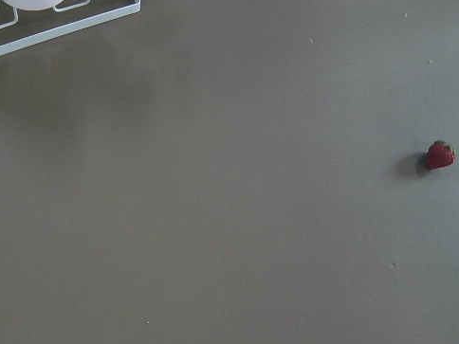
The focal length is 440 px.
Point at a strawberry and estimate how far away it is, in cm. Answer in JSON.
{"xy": [442, 153], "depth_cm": 53.1}
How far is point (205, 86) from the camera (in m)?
0.54
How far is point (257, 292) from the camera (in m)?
0.46
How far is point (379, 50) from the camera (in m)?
0.61
